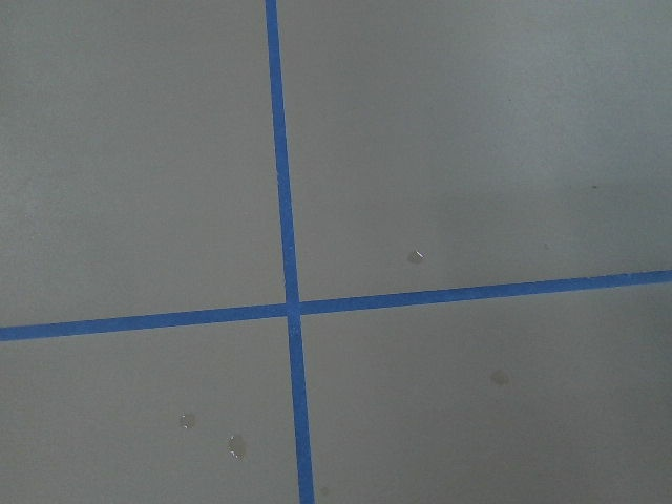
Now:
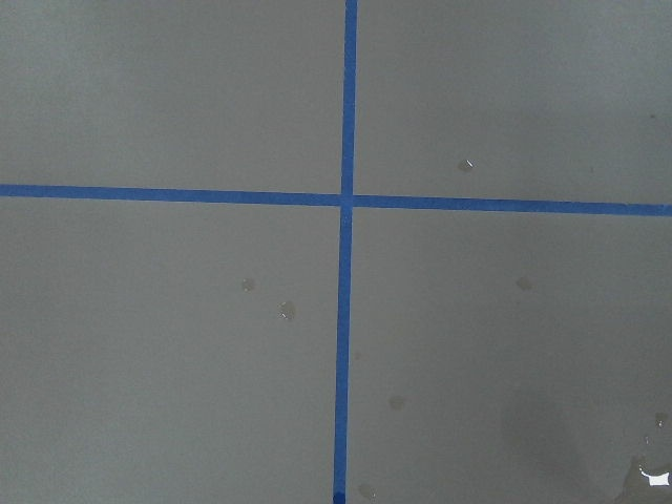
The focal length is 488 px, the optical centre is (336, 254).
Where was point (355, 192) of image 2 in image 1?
[301, 299]
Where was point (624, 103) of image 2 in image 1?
[563, 178]
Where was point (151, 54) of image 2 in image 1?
[70, 178]
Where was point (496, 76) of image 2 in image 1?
[432, 165]
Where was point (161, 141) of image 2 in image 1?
[82, 268]
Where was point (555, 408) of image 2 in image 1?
out of view
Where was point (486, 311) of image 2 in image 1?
[464, 415]
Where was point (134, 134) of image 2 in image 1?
[52, 264]
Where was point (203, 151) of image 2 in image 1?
[129, 274]
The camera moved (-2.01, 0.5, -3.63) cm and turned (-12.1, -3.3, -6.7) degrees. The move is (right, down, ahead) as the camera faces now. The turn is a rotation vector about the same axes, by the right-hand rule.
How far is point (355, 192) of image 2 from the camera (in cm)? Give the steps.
Match in image 1: (301, 299)
Lens distortion: small
Without the rotation = (301, 299) rotated by (12.1, 3.3, 6.7) degrees = (330, 193)
Shift in x = 330 - 355 = -25 px
Pixels from centre = 330 - 336 = -6 px
Depth = (focal length · move right - pixels from centre · move ahead) / shift = (488 · (-2.01) - (-6) · (-3.63)) / (-25) = (-980.88 - 21.78) / (-25) = -1002.66 / (-25) = 40.1 cm
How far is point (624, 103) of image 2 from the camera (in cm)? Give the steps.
Match in image 1: (563, 178)
Lens distortion: small
Without the rotation = (563, 178) rotated by (12.1, 3.3, 6.7) degrees = (626, 95)
Shift in y = 95 - 103 = -8 px, too small to triangulate
Depth by eye ≈ 41.2 cm
